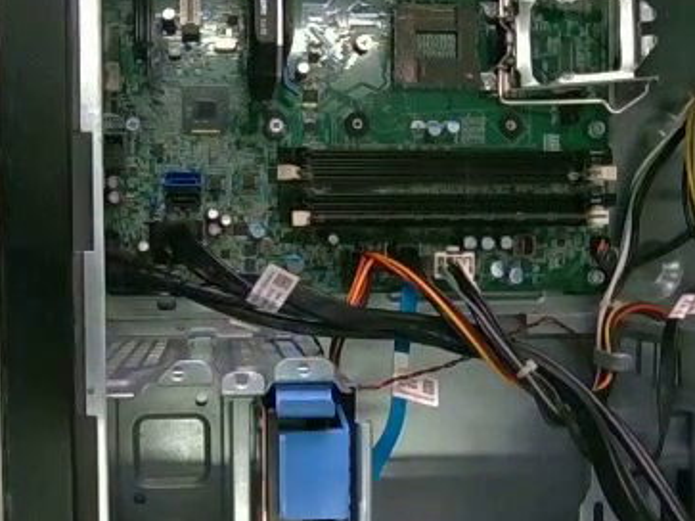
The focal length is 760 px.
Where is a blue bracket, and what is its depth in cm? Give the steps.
Location: (316, 430)
Edges: (313, 384), (313, 520)
Apparent size = 520 - 384 = 136 px
Physical size: about 4.0 cm
Depth = focal length * physical size / apparent size = 760 * 4.0 / 136 = 22.4 cm
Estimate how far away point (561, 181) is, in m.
0.361
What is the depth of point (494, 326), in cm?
31.5
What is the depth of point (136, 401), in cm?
37.2
